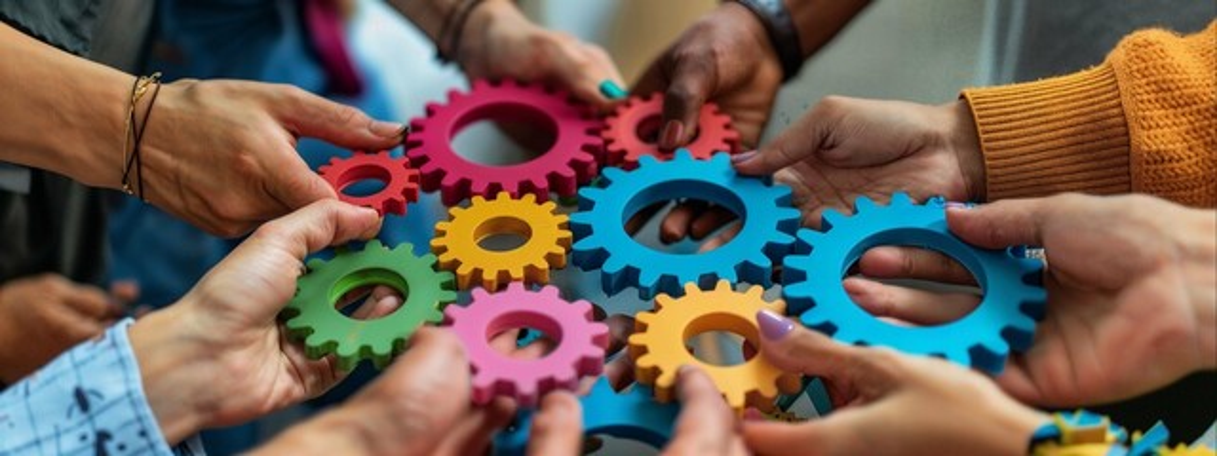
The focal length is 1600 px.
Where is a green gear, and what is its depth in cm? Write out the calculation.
Pixel: (366, 333)
Endpoints: (288, 327), (453, 278)
Size in pixels = sqrt((453 - 288)^2 + (327 - 278)^2) = 172 px
True size ≈ 8.6 cm
Distance from the camera = focal length * true size / size in pixels = 1600 * 8.6 / 172 = 80.0 cm
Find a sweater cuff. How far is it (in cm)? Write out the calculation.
Pixel: (1054, 135)
Endpoints: (980, 137), (1126, 135)
Size in pixels = sqrt((1126 - 980)^2 + (137 - 135)^2) = 146 px
True size ≈ 7.8 cm
Distance from the camera = focal length * true size / size in pixels = 1600 * 7.8 / 146 = 85.5 cm
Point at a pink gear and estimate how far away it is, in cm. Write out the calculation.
Pixel: (504, 177)
Endpoints: (405, 145), (601, 141)
Size in pixels = sqrt((601 - 405)^2 + (145 - 141)^2) = 196 px
True size ≈ 11.1 cm
Distance from the camera = focal length * true size / size in pixels = 1600 * 11.1 / 196 = 90.6 cm
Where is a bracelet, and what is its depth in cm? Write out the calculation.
Pixel: (137, 135)
Endpoints: (130, 194), (145, 76)
Size in pixels = sqrt((145 - 130)^2 + (194 - 76)^2) = 119 px
True size ≈ 6.4 cm
Distance from the camera = focal length * true size / size in pixels = 1600 * 6.4 / 119 = 86.1 cm
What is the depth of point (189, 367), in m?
0.738
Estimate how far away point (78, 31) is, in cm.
90.2
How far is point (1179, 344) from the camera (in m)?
0.726
